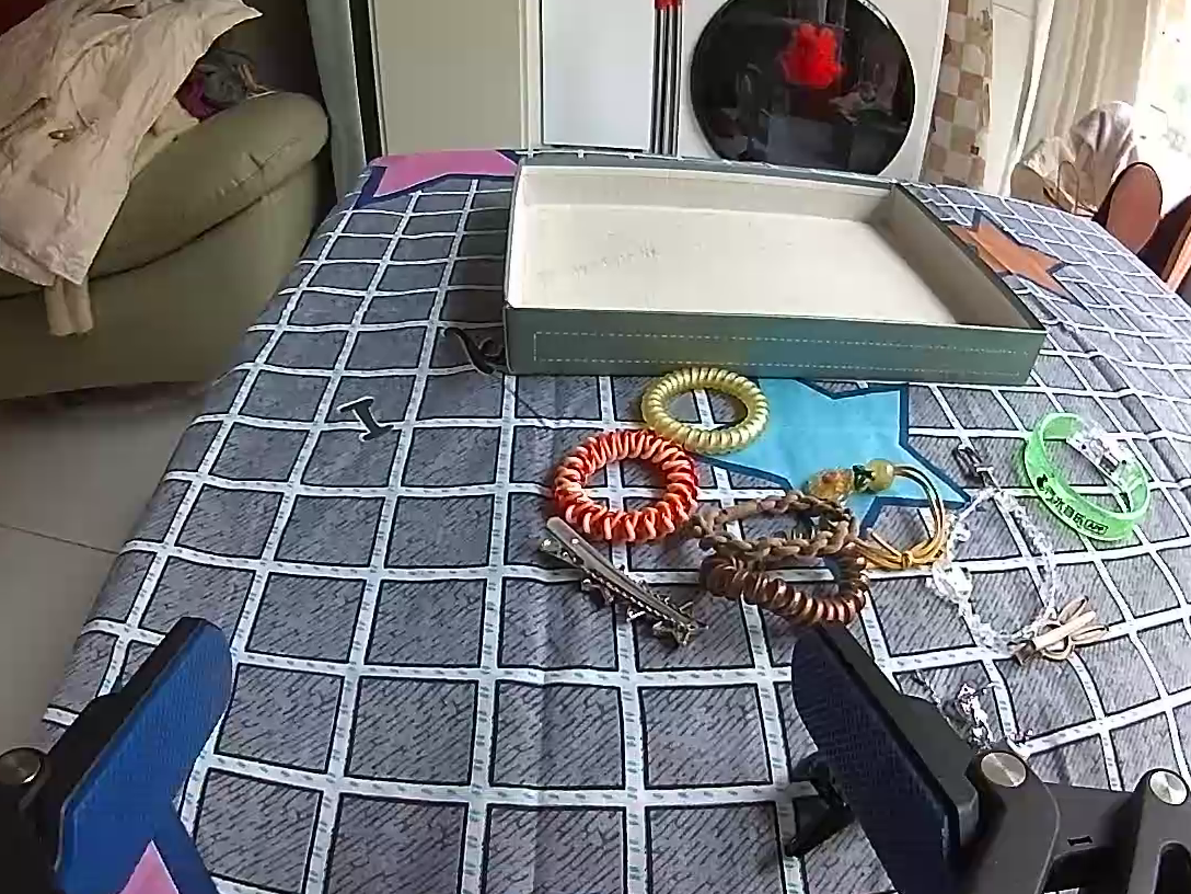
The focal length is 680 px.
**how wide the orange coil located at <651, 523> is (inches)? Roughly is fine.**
2

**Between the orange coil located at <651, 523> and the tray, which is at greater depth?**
tray

